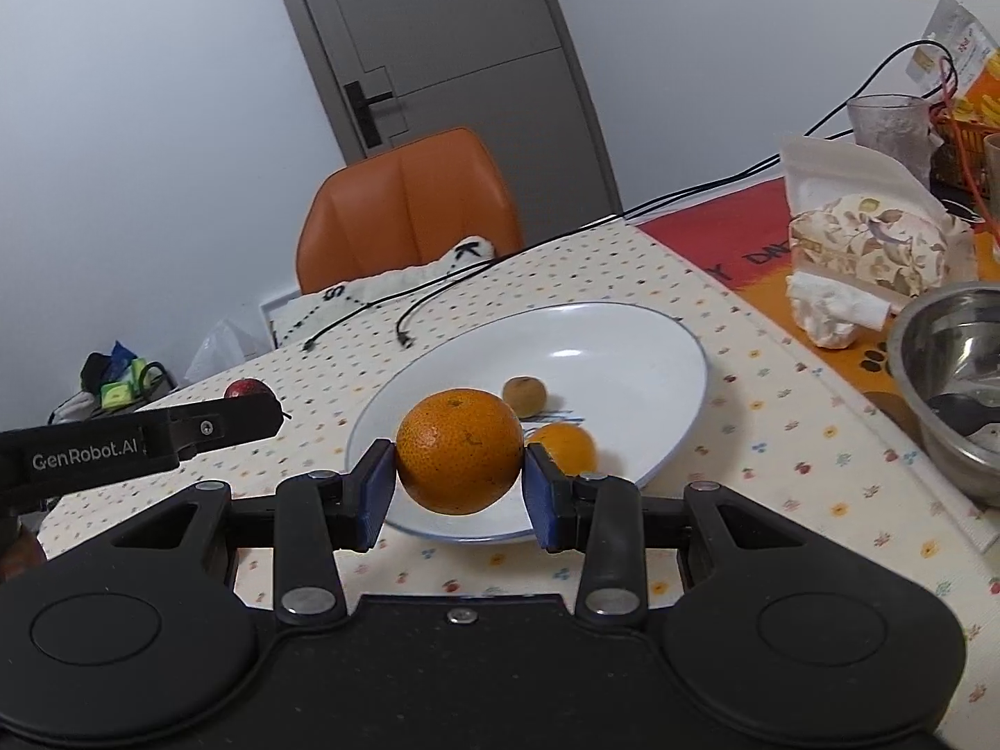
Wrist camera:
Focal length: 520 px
viewer distance to the brownish round fruit located at (460, 444): 13.2cm
object width the brownish round fruit located at (460, 444): 3.4cm
camera depth of the white plate: 30.8cm
estimated depth of the small orange located at (568, 444): 23.2cm
